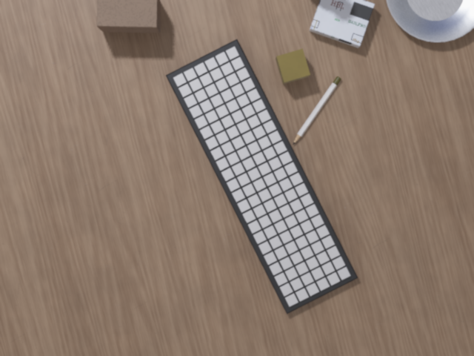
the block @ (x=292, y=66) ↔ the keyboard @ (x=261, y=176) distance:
0.6 feet
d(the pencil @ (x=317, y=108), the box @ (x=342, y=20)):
0.5 feet
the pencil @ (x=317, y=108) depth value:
5.5 feet
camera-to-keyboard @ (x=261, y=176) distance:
5.5 feet
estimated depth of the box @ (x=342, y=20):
5.5 feet
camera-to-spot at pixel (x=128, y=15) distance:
5.3 feet
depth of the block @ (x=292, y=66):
5.4 feet
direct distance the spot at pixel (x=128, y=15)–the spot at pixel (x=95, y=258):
1.3 feet
